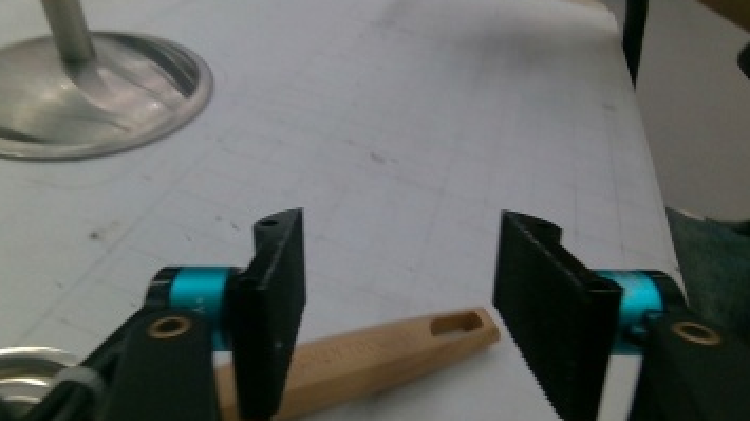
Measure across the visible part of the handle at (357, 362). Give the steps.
Physical size ≈ 2.0 cm
Edge pixels: (350, 334), (365, 393)
Size in the image = sqrt((365 - 350)^2 + (393 - 334)^2) = 61 px
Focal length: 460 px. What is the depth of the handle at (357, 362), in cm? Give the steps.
Depth = focal length * physical size / size in the image = 460 * 2.0 / 61 = 15.1 cm
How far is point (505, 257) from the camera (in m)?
0.103
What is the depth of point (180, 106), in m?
0.268
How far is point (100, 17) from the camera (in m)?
0.345
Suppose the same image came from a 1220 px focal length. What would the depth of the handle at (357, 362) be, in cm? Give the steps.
Depth = focal length * physical size / size in the image = 1220 * 2.0 / 61 = 40.0 cm
